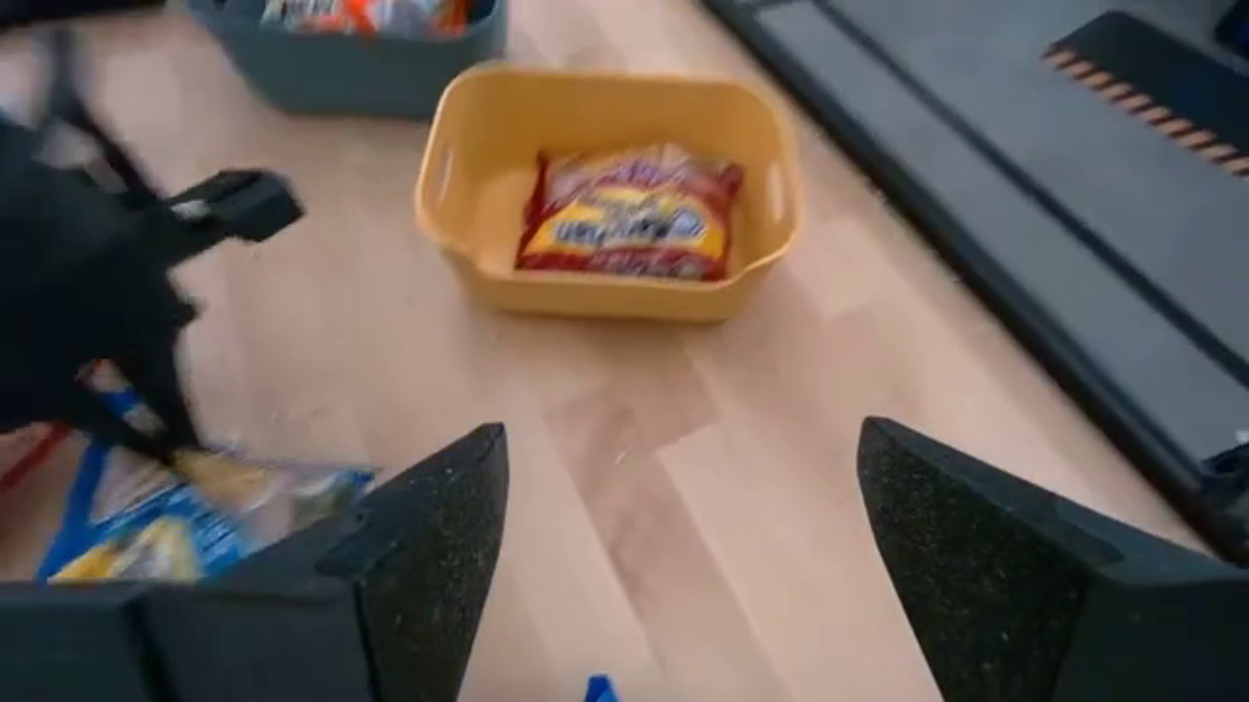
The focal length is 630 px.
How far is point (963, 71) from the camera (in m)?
1.946
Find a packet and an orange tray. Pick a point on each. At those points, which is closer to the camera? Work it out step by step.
Packet: at (631, 207), depth ≈ 37.1 cm
Orange tray: at (518, 114), depth ≈ 41.2 cm
Depths: 37.1 < 41.2
Answer: packet
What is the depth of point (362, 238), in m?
0.418
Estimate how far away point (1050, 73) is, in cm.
195.4
